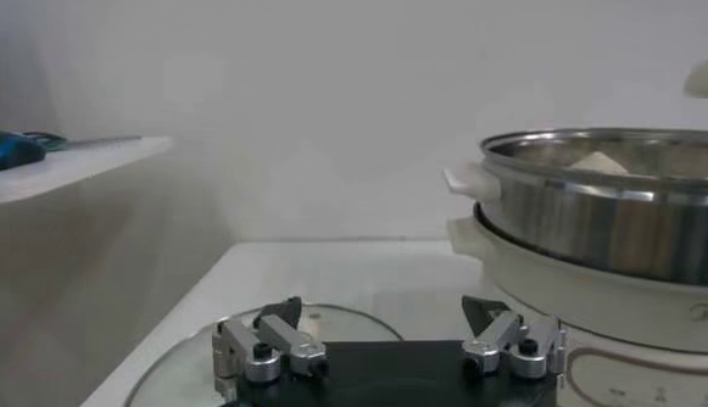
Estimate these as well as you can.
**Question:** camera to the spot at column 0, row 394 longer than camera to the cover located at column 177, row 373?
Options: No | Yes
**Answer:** Yes

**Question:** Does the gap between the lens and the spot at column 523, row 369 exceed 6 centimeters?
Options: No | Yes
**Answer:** Yes

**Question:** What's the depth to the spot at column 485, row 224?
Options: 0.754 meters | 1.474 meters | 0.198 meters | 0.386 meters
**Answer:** 0.386 meters

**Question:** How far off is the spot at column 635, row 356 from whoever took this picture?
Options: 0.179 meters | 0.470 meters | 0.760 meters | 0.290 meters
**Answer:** 0.290 meters

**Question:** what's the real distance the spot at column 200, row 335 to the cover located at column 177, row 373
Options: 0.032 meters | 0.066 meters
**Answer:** 0.066 meters

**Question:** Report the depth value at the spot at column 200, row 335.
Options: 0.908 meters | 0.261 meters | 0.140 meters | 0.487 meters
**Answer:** 0.487 meters

